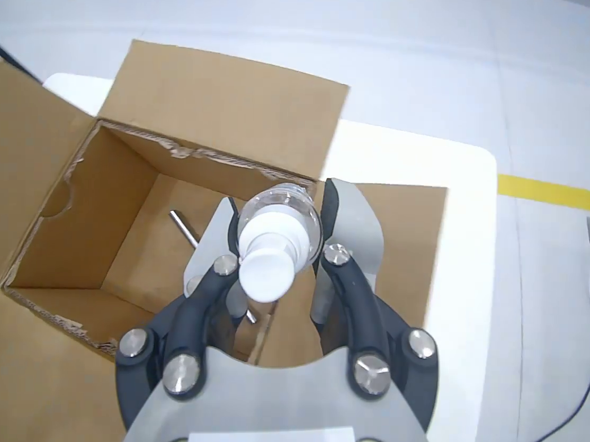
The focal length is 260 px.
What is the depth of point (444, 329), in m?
0.35
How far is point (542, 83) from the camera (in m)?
1.26
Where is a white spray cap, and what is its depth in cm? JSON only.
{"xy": [274, 243], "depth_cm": 8.2}
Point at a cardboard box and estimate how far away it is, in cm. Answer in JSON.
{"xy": [66, 199], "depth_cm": 32.1}
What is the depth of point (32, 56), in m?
1.50
